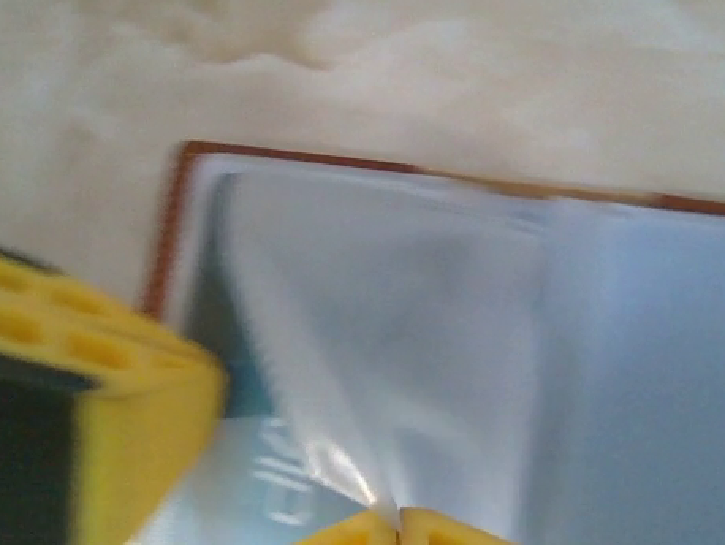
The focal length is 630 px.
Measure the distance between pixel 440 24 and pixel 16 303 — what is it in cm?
9.8

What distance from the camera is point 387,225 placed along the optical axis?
0.430ft

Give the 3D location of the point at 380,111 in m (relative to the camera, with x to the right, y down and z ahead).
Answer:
(0.004, -0.035, 0.137)

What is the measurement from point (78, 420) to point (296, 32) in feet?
0.333

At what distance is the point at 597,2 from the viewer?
0.124 m

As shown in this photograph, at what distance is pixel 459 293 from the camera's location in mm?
123

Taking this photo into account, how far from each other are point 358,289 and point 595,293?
4.7cm

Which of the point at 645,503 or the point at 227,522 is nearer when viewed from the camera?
the point at 645,503

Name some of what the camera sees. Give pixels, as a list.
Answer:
- clear plastic sleeve (391, 333)

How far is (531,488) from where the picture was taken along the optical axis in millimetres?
111

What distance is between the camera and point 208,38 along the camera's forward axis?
15.6cm

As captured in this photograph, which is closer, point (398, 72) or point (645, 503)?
point (645, 503)

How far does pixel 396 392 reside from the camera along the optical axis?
0.405 feet

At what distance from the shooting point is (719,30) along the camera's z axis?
4.53 inches

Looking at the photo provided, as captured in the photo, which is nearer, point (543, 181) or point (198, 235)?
point (543, 181)

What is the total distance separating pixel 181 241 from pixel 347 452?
0.064 m

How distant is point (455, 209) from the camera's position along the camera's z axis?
0.416 ft

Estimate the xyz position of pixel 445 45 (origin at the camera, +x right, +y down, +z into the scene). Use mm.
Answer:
(18, -48, 134)
